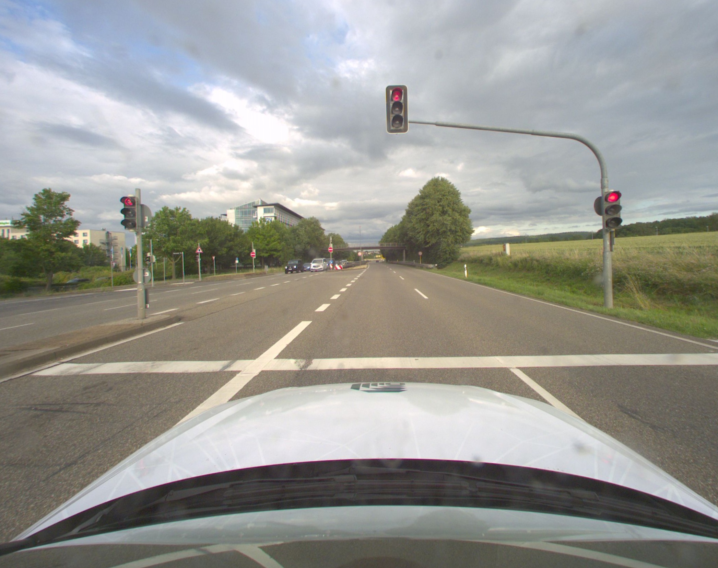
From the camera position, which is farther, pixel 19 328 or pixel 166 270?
pixel 166 270

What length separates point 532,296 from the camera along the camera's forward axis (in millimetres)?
12501

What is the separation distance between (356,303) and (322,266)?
36559mm

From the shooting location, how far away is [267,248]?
76.9m

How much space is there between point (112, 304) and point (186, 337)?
456 inches

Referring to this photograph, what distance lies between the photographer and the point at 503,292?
14.0m

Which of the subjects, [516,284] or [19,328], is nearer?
[19,328]

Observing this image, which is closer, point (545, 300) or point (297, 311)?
point (297, 311)

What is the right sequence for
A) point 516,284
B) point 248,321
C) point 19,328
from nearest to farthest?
point 248,321 → point 19,328 → point 516,284

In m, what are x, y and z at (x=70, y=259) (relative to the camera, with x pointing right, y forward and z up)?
(-37.04, 44.50, 3.24)

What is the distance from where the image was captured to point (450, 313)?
29.7 feet

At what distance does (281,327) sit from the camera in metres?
7.72

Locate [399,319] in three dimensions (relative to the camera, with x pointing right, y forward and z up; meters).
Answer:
(1.04, 8.37, -0.86)

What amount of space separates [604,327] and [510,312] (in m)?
2.38

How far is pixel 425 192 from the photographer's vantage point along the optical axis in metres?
46.8

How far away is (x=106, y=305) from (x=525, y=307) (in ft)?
57.7

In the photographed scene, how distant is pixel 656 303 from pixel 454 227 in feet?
119

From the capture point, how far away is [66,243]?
1767 inches

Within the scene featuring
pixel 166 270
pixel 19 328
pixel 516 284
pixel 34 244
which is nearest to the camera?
pixel 19 328

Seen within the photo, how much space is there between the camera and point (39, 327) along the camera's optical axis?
9.76 metres

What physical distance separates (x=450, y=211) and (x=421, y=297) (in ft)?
122

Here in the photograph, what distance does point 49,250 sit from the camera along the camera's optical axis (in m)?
41.8

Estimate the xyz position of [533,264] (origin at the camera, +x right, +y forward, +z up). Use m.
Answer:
(11.72, 21.72, 1.27)
